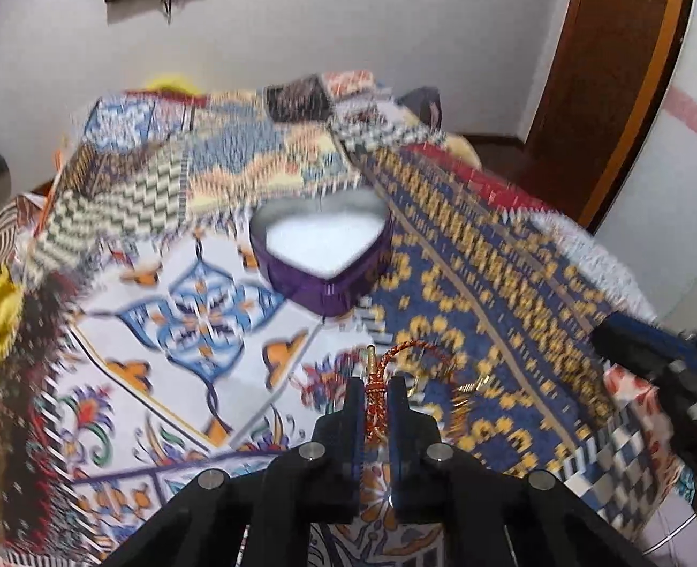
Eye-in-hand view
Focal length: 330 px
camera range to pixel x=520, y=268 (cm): 22.4
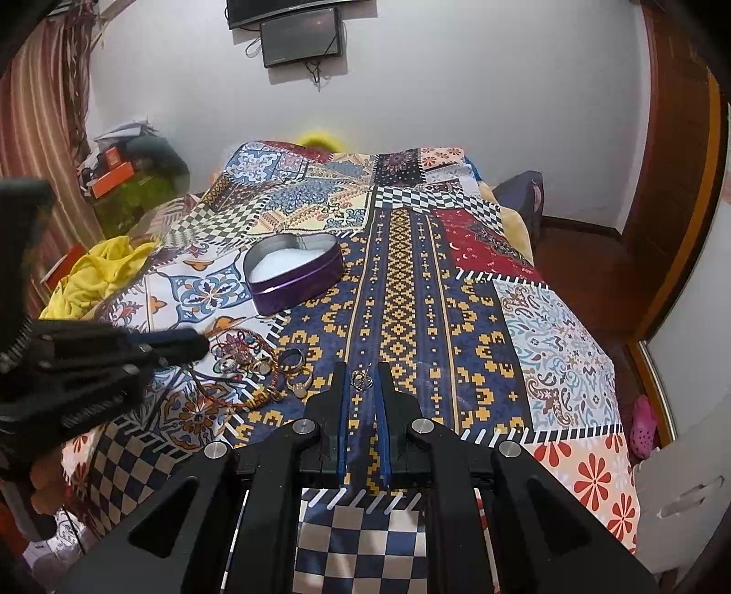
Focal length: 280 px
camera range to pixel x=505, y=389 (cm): 15.9
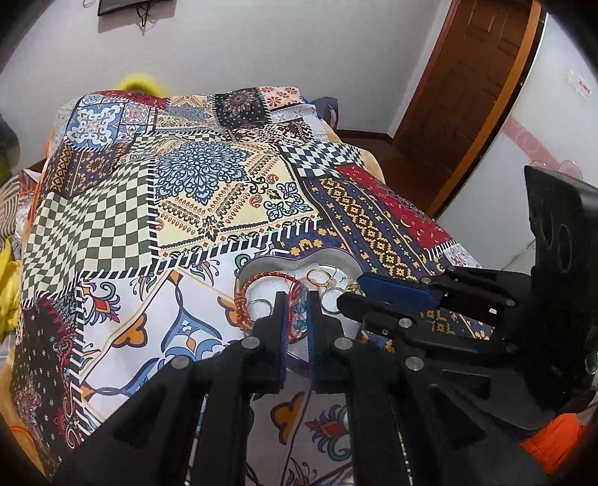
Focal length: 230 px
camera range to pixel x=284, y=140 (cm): 52.1
